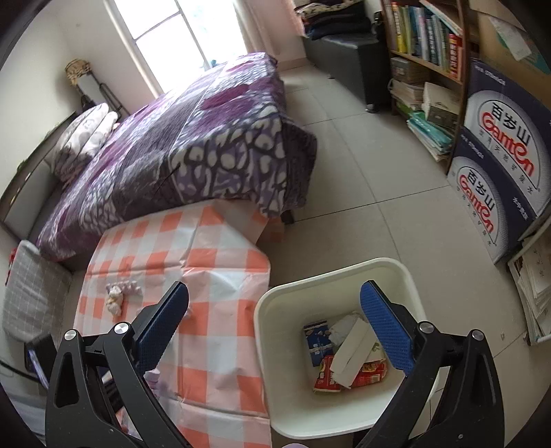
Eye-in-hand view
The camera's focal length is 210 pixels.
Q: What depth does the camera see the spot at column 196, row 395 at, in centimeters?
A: 22.1 cm
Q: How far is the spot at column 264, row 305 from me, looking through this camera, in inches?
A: 11.2 in
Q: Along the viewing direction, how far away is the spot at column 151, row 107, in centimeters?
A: 123.2 cm
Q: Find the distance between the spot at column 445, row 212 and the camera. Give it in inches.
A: 20.6 in
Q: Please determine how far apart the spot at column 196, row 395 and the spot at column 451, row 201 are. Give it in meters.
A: 0.845 m
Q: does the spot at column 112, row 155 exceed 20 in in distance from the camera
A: Yes
